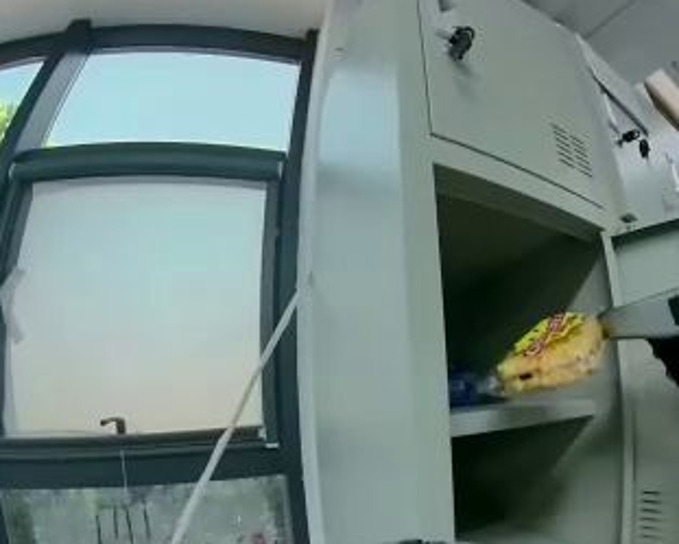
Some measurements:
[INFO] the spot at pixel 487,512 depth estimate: 44cm
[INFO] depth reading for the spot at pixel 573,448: 31cm
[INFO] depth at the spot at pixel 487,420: 26cm
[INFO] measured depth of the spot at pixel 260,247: 101cm
